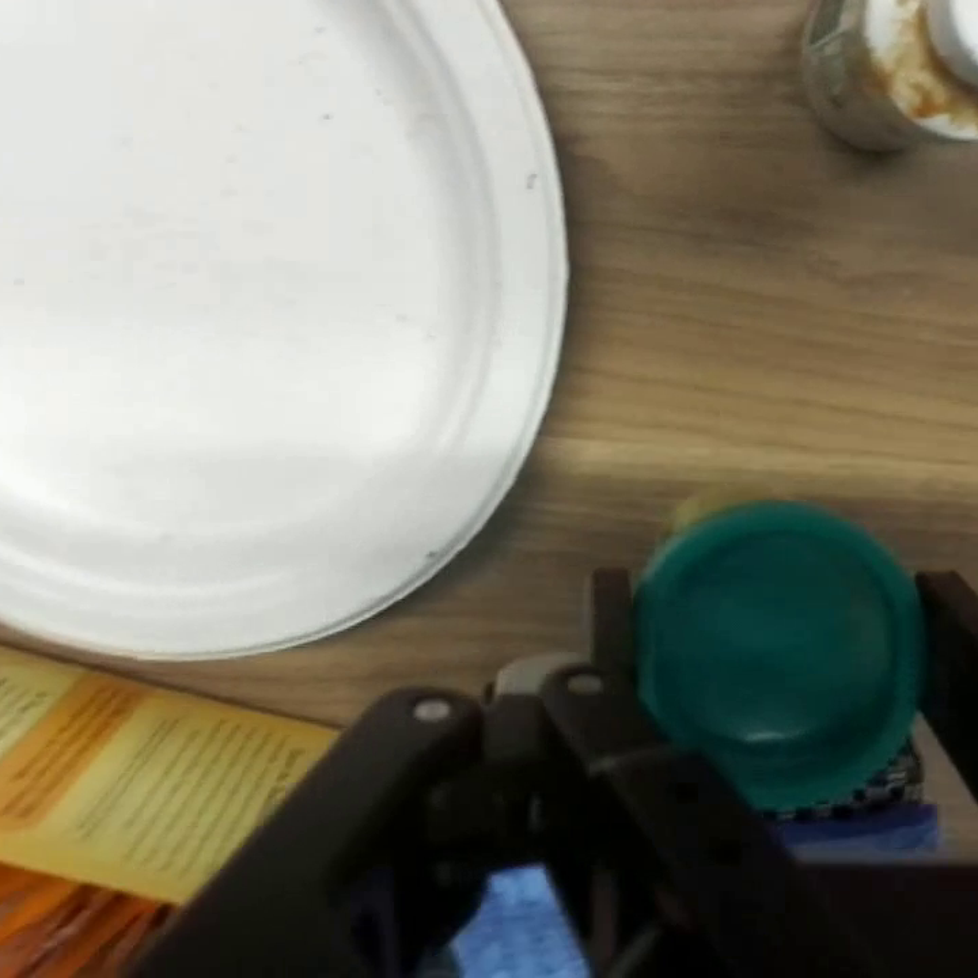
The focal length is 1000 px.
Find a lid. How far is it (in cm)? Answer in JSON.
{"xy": [780, 613], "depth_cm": 17.0}
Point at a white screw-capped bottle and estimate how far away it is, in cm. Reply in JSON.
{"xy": [931, 69], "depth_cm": 16.6}
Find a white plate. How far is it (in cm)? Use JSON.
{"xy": [146, 239], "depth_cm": 25.5}
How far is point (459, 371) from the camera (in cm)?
25.3
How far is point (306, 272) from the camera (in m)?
0.256
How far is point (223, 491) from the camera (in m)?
0.276
